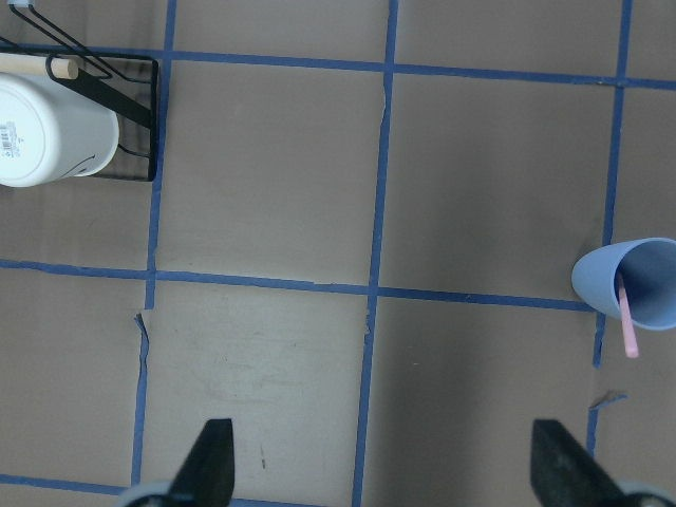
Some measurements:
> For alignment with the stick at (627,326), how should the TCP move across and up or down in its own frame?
Right 0.228 metres; down 0.031 metres
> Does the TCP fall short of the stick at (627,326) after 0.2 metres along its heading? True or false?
True
